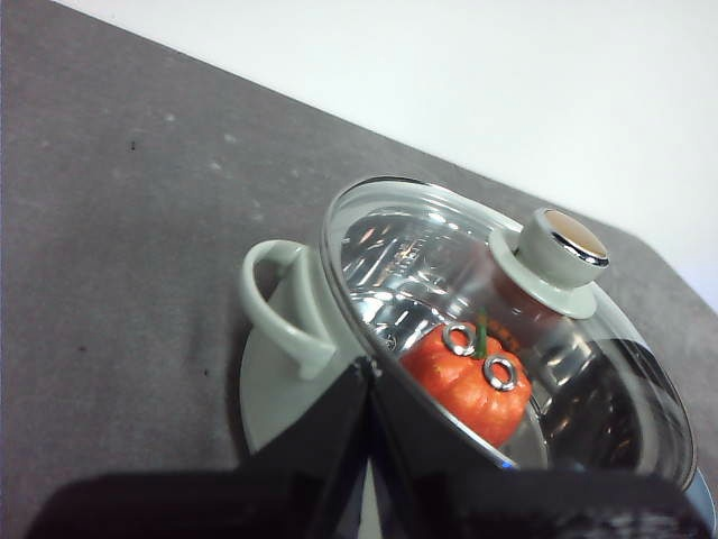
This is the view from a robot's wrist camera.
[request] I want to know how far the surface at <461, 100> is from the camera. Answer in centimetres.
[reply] Along the camera's viewing axis, the surface at <461, 100> is 84.9 centimetres out.
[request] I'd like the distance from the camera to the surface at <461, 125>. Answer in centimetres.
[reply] In this image, the depth of the surface at <461, 125> is roughly 88.3 centimetres.
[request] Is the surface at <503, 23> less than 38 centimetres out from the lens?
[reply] no
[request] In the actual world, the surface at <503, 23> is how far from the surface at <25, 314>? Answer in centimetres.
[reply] The segment joining the surface at <503, 23> and the surface at <25, 314> has a length of 73.6 centimetres.
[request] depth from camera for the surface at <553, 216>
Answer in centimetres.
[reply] The scene depth at the surface at <553, 216> is 27.6 centimetres.
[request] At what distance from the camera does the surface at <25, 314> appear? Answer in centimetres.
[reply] The surface at <25, 314> appears at a camera distance of 30.3 centimetres.
